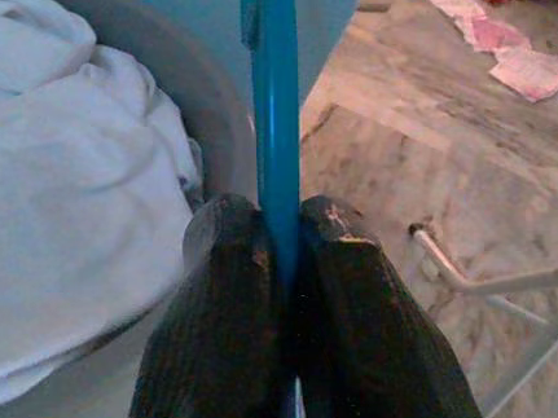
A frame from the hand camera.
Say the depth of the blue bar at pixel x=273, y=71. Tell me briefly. Approximately 0.08 metres.
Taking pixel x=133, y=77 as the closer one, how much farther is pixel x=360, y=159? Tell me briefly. Around 0.88 metres, I think.
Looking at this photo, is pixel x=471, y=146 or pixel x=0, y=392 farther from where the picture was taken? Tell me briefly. Pixel x=471, y=146.
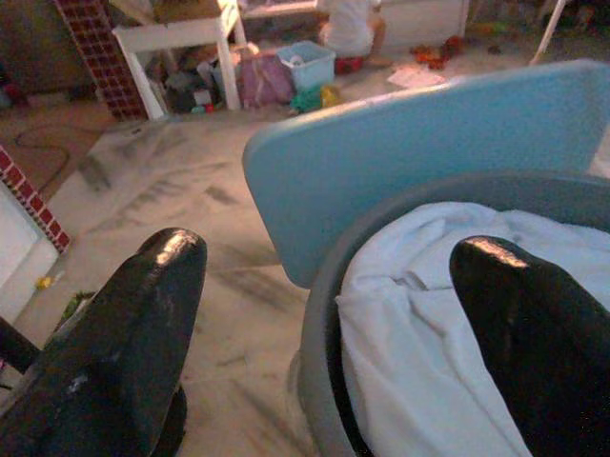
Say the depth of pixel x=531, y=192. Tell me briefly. Approximately 0.33 metres.
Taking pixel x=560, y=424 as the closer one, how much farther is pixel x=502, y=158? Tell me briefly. Around 0.31 metres, I think.
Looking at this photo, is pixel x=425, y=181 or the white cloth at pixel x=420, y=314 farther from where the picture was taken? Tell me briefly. Pixel x=425, y=181.
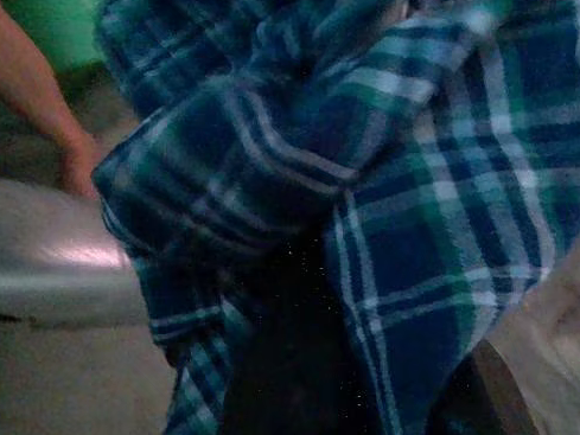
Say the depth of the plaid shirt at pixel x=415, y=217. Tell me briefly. Approximately 0.06 metres.
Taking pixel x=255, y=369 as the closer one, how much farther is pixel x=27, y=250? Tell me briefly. Around 0.26 metres, I think.
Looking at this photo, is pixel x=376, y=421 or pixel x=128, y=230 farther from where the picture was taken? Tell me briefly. Pixel x=128, y=230.
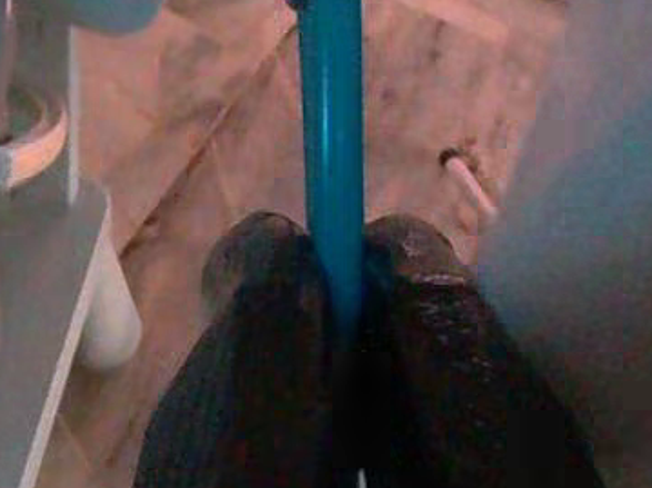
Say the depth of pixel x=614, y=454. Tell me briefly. Approximately 0.08 metres.
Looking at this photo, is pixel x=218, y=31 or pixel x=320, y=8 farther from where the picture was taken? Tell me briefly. Pixel x=218, y=31.
